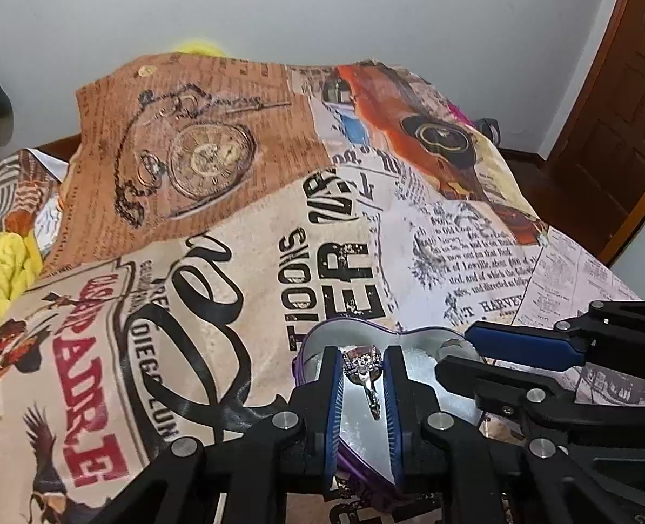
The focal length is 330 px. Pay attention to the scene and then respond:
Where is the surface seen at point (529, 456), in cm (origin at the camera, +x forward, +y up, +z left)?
(5.6, -4.5, -4.6)

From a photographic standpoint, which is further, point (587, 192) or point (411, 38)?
point (587, 192)

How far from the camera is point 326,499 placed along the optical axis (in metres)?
0.129

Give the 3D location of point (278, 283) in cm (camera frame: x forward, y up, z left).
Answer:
(22.1, -1.4, 3.0)

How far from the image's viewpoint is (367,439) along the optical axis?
125mm

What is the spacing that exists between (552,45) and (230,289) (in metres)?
2.053

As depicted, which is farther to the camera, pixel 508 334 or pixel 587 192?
pixel 587 192

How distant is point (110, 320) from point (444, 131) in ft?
2.053

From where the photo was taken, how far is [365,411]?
0.136m

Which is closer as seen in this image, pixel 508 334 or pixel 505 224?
pixel 508 334

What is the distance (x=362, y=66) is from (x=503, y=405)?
756 mm

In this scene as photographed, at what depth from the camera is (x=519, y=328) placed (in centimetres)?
13.1

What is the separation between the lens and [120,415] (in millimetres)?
151

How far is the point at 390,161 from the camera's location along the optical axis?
15.44 inches

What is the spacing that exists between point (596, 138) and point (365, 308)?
2.064 m

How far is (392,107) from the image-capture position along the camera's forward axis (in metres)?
0.612

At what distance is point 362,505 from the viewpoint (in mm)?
125
